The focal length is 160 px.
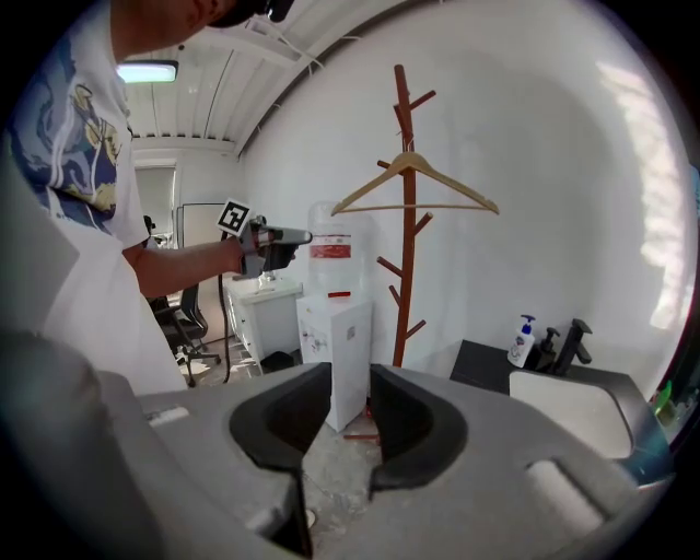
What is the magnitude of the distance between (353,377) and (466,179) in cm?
107.8

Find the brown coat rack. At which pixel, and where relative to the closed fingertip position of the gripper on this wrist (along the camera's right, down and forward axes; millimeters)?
[409, 251], offset (168, -135, 326)

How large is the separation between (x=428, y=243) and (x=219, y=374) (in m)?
1.992

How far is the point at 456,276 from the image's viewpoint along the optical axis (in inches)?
22.65

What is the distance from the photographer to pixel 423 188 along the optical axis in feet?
1.935

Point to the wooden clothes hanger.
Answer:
(413, 182)

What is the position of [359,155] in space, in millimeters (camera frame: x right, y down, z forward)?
(46, -677, 767)

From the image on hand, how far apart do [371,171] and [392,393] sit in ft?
2.968

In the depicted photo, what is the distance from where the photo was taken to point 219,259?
0.278 metres

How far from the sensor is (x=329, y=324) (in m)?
0.680

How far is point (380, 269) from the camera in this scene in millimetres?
809

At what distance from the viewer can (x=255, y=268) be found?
1.013ft

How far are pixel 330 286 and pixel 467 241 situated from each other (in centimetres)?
60.1

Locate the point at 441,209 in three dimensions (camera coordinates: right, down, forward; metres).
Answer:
(0.351, -0.277, 0.564)

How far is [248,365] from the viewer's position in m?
1.395

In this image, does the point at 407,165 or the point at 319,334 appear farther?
the point at 319,334

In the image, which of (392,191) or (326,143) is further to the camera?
(326,143)

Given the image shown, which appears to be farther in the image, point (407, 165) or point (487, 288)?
point (487, 288)

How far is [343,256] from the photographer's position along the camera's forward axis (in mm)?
722
